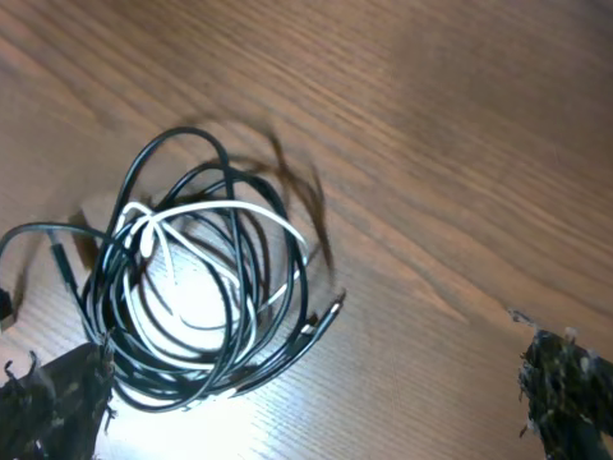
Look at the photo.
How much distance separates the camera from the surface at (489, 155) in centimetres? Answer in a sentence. Measured from the camera, the surface at (489, 155) is 26.6 centimeters away.
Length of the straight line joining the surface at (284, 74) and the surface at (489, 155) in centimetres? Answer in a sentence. The surface at (284, 74) and the surface at (489, 155) are 14.4 centimeters apart.
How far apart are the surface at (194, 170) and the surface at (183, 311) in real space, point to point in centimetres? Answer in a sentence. The direct distance between the surface at (194, 170) and the surface at (183, 311) works out to 10.0 centimeters.
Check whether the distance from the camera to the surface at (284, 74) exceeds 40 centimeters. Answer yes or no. no
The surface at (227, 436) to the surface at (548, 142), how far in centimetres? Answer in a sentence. From the surface at (227, 436) to the surface at (548, 142) it is 29.9 centimeters.
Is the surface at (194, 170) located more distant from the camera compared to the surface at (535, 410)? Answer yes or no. yes
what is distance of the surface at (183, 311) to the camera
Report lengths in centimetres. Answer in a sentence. Looking through the camera, the surface at (183, 311) is about 29.5 centimeters away.
